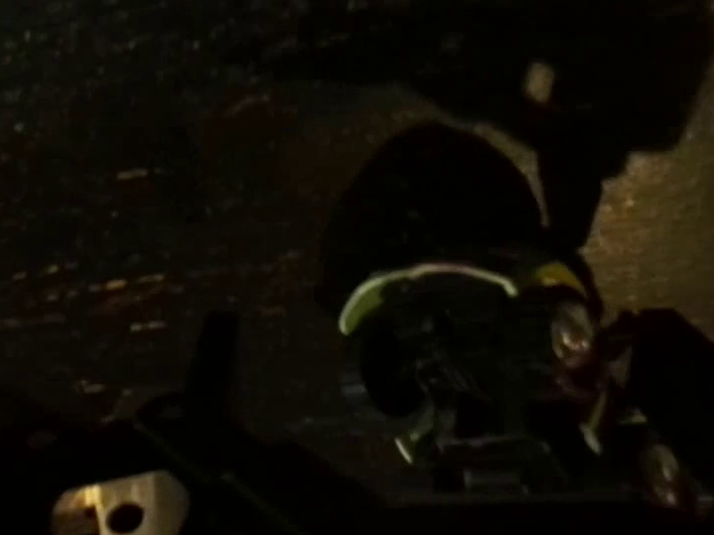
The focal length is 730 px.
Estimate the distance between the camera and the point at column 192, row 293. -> 198 mm.
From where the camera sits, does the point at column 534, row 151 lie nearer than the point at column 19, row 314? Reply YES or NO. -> YES.
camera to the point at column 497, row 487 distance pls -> 165 mm.
